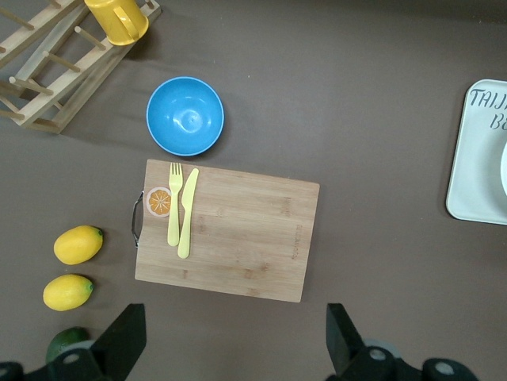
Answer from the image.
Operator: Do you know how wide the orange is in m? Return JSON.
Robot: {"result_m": 0.048}
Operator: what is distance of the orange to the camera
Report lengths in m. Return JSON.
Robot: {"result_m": 0.583}
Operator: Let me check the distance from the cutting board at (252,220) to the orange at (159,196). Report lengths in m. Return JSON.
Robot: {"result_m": 0.182}
